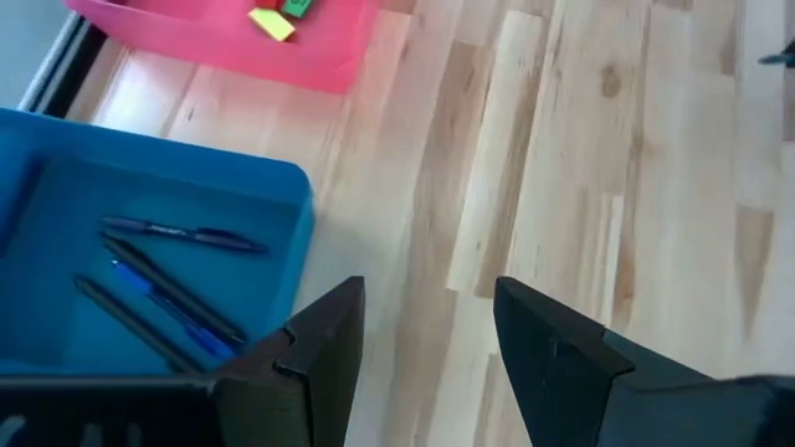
How far must the jaws travel forward to reach the level of the blue bin at (83, 173) (meters)? A rough figure will do.
0.24 m
Could you tell me how far to the left or right the yellow eraser at (266, 20) is from the fingers (meters)? A rough figure will do.
left: 0.14 m
Project the fingertip-to-grey pen at (216, 237) vector onto the approach axis: how long is it (meters)? A rough figure will do.
0.21 m
how far do I still have to push forward to be even with the yellow eraser at (266, 20)
Use meters. A rough figure will do.
0.33 m
